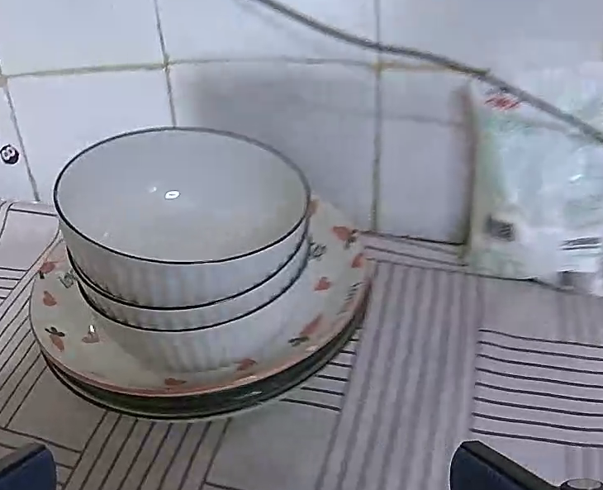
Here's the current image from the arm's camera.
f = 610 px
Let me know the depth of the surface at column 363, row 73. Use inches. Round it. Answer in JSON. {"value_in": 15}
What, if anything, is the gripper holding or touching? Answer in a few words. Nothing; its jaws are empty.
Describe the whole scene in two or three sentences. Three white ribbed bowls with dark rims are nested together on top of a stack of plates, the uppermost of which has a reddish printed pattern. They sit on a cloth with dark stripes in front of a white tiled wall, with a pale plastic package at the right and a cable hanging across the tiles. The dark tips of a gripper show at the bottom corners.
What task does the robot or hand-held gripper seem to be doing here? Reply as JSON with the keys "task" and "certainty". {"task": "handling or stacking bowls and plates", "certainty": "low"}
